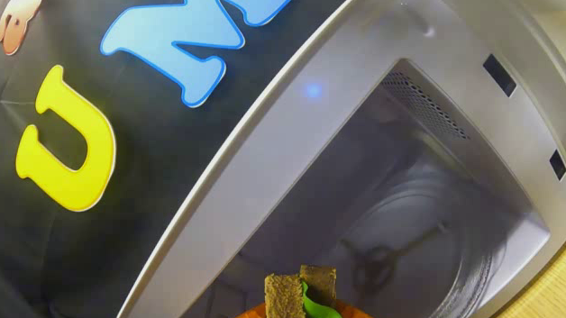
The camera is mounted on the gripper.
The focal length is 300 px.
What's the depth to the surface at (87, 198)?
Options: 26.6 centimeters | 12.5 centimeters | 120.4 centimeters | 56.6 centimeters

56.6 centimeters

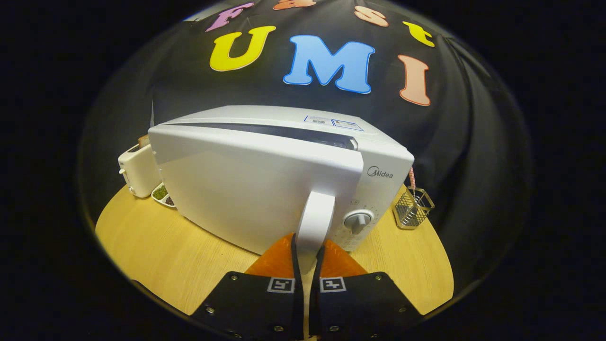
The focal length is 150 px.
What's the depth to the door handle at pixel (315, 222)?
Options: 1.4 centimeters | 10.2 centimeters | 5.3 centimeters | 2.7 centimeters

10.2 centimeters

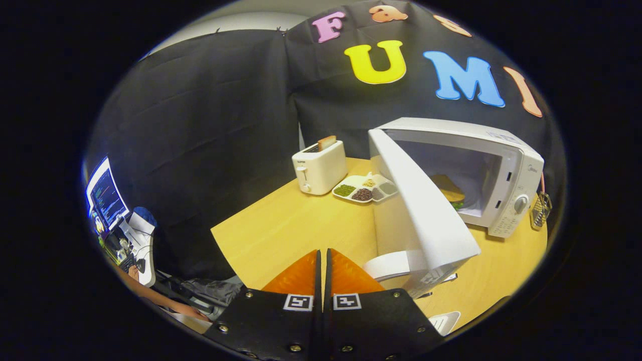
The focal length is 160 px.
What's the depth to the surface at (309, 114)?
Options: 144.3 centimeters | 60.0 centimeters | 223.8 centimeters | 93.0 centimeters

93.0 centimeters

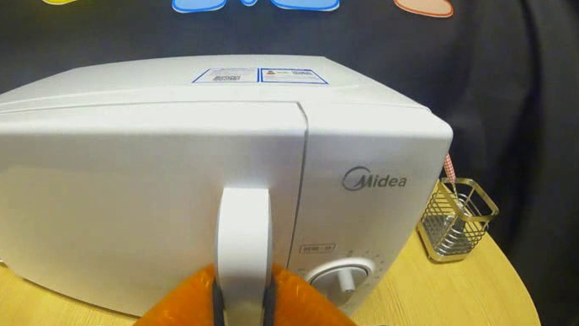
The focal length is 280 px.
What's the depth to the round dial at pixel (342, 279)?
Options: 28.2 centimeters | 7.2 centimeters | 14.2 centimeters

14.2 centimeters

